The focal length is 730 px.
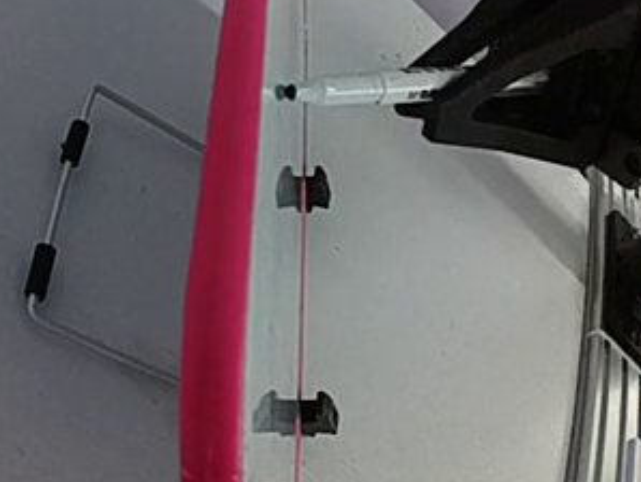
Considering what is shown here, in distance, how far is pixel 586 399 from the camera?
1.921 feet

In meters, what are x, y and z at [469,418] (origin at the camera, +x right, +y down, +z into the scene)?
(0.103, 0.122, 0.488)

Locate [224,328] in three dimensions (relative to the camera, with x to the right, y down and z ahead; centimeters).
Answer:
(-0.9, 0.8, 6.8)

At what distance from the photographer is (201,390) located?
0.067 metres

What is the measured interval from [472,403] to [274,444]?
0.177 m

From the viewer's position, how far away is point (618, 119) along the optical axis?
0.246 meters

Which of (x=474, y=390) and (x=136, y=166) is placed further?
(x=474, y=390)

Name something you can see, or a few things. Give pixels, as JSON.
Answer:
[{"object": "wire stand", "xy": [39, 272]}]

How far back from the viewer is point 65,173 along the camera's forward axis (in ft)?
1.222

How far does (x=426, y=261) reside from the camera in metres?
0.543

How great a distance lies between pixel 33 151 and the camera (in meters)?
0.366

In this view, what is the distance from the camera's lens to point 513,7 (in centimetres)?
23.9

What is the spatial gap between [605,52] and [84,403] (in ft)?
0.862

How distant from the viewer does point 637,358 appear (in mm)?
656

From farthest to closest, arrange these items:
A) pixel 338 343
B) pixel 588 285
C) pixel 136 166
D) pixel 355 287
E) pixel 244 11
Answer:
pixel 588 285
pixel 355 287
pixel 338 343
pixel 136 166
pixel 244 11

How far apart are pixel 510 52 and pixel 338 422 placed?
0.844 ft

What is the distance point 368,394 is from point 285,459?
0.266 feet

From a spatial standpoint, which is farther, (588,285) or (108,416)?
(588,285)
